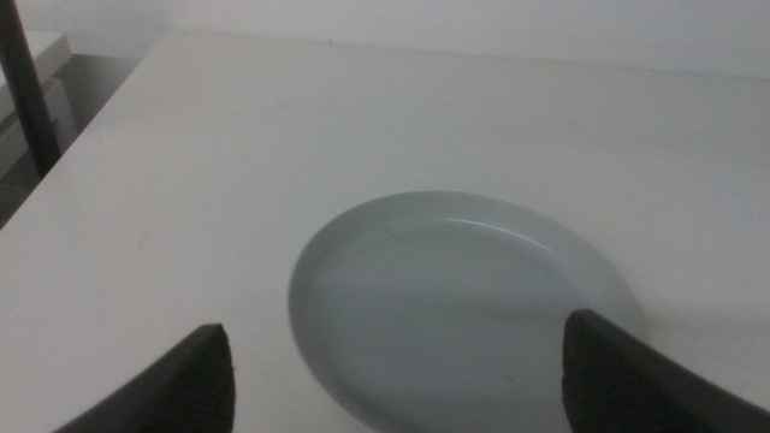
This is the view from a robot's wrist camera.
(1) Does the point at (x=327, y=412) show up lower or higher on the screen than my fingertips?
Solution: In the image, the point at (x=327, y=412) appears lower than the fingertips.
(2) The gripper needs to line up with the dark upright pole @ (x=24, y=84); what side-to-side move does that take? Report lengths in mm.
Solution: About 249 millimetres to the left, I think.
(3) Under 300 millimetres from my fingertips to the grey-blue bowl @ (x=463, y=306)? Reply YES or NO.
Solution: YES
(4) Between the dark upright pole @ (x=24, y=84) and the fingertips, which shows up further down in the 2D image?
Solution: In the 2D image, the fingertips appear further down.
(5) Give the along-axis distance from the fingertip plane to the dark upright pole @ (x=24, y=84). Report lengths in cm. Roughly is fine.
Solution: About 28 centimetres, forward only.
